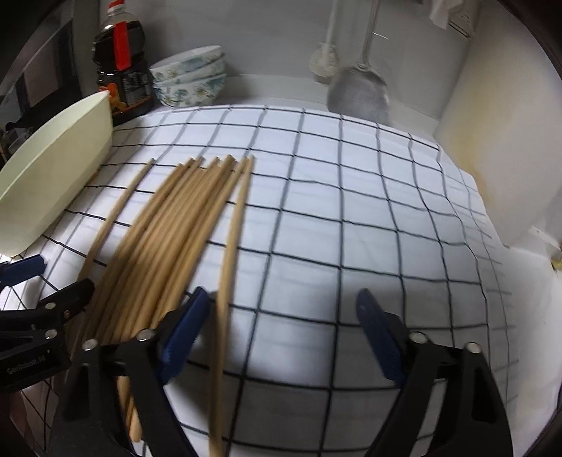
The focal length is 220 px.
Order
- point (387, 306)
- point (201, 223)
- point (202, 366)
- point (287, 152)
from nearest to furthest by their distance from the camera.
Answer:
point (202, 366) → point (387, 306) → point (201, 223) → point (287, 152)

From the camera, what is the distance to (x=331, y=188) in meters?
0.182

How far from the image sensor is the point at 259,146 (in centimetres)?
21.1

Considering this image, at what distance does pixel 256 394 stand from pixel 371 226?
5.53 inches

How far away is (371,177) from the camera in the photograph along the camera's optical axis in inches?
7.84

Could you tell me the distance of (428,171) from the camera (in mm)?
211

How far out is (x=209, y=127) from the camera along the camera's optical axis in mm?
222

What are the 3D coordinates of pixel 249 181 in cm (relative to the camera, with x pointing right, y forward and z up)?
(-2.8, 17.9, 5.0)

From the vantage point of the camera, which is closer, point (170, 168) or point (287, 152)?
point (170, 168)

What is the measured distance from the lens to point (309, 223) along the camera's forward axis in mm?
157

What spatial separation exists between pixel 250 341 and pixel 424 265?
137mm

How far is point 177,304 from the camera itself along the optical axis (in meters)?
0.112

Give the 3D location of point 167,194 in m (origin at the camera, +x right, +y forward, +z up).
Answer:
(-0.098, 0.163, 0.038)

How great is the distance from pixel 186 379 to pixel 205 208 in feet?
0.388

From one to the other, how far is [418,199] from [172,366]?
9.30 inches

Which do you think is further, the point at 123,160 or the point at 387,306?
the point at 123,160

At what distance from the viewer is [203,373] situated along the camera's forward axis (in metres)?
0.093

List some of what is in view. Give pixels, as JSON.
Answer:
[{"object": "cream oval basin", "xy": [52, 168]}]
